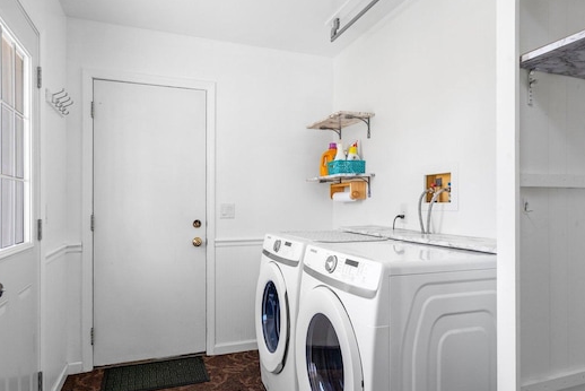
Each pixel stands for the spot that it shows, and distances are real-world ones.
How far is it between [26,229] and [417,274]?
1782 mm

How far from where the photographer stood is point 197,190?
3029 mm

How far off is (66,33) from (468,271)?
2941 mm

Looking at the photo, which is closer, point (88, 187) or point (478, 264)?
point (478, 264)

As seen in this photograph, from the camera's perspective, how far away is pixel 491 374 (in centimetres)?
140

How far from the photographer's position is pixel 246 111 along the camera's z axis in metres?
3.18

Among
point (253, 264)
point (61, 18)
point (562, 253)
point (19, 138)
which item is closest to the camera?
point (562, 253)

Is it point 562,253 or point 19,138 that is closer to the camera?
point 562,253

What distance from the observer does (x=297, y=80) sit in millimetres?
3343

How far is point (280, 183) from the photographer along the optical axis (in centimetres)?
326

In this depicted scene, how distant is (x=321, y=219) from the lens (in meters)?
3.39

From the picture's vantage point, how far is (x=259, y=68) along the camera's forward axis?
3234mm

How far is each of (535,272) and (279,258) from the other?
123cm

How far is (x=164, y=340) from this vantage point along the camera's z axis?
2906 mm

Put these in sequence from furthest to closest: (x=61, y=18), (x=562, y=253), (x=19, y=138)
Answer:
(x=61, y=18), (x=19, y=138), (x=562, y=253)

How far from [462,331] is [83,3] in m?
2.89

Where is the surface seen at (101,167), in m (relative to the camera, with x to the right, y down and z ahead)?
(-1.39, -0.20, 2.79)

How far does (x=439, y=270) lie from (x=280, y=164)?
82.8 inches

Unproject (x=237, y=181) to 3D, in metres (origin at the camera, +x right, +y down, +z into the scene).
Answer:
(-0.45, -0.11, 3.13)

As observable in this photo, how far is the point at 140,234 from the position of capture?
287 cm

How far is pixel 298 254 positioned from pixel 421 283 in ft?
2.33

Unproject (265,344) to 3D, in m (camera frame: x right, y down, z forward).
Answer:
(-0.15, 0.86, 2.18)

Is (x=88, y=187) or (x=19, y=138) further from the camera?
(x=88, y=187)
